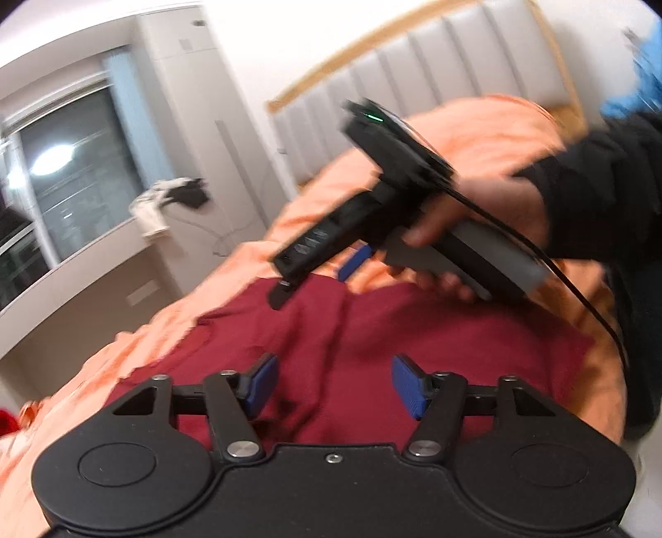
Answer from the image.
What's the z-distance of the spot at 521,312 from the camera, in cm? Roughly is fine. Don't use digits.
=> nineteen centimetres
What's the z-distance of the spot at 102,166 from the camera, in cm? Roughly is fine. Don't use digits.
=> one hundred ninety-eight centimetres
What's the z-distance of the spot at 301,94 from the camera, in cm? Roughly is fine. Don't use digits.
=> one hundred thirty-seven centimetres
What's the z-distance of the spot at 146,73 from the camera, in cm? Roughly is fine. Don't use digits.
=> one hundred sixty-one centimetres
What's the z-distance of the spot at 221,36 from the camera, in cm? Roughly is fine. Don't use digits.
=> one hundred sixty-nine centimetres
